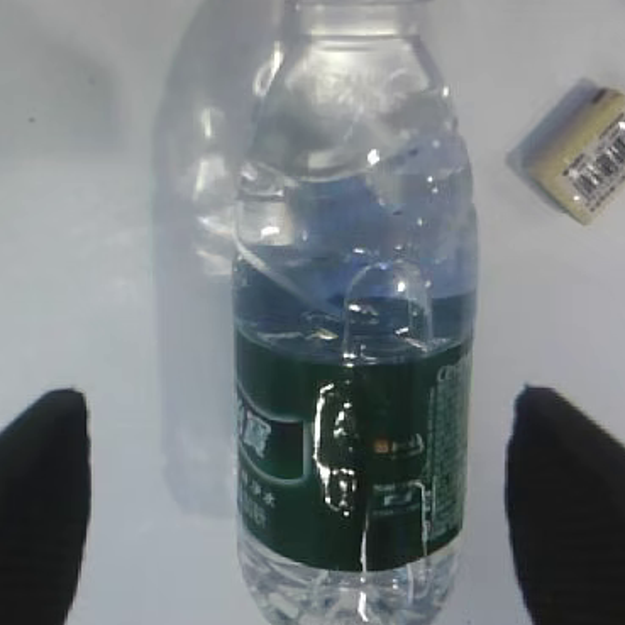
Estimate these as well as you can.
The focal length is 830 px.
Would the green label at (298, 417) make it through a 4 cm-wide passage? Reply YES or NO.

NO

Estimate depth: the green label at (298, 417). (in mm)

190 mm

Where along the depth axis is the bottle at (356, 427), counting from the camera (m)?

0.188 m

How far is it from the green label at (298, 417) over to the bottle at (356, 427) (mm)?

13 mm

